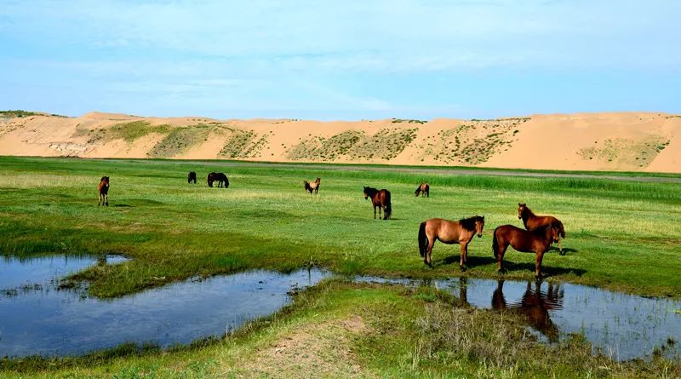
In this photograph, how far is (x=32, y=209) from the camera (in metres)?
30.7

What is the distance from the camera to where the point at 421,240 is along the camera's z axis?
19703mm

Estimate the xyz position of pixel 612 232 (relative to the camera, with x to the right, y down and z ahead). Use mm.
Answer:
(13751, 2152, 28094)

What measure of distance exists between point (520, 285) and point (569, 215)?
1816 centimetres

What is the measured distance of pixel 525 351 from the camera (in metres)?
11.5

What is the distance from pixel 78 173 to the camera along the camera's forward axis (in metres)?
67.6

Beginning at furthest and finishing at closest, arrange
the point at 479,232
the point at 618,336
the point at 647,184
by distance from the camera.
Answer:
the point at 647,184, the point at 479,232, the point at 618,336

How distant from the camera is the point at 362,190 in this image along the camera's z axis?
52438 mm

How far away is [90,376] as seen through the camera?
32.0 feet

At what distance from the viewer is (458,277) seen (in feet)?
61.9

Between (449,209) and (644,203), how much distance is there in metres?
17.9

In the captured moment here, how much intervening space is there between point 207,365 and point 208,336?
2.82 meters

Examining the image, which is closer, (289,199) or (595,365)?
(595,365)

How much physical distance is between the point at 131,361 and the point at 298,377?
3.54 metres

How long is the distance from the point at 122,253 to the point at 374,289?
1125cm

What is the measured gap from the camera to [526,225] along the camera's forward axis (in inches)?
924

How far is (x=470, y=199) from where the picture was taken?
44.4m

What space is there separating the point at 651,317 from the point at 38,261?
2064 centimetres

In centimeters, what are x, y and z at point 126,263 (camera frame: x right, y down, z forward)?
(-759, 262, 1969)

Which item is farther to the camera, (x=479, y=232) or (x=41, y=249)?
(x=41, y=249)

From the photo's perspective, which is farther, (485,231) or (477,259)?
(485,231)

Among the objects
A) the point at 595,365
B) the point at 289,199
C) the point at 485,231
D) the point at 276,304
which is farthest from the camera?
the point at 289,199

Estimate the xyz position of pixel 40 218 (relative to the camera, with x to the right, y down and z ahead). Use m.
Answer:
(-15.25, 1.47, 28.23)
